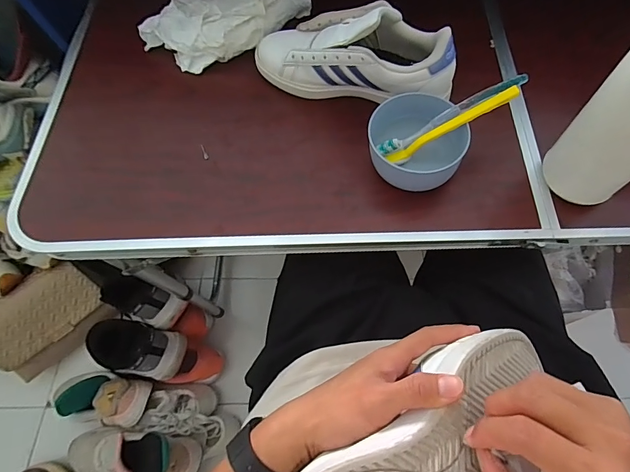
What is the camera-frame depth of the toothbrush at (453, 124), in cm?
42.2
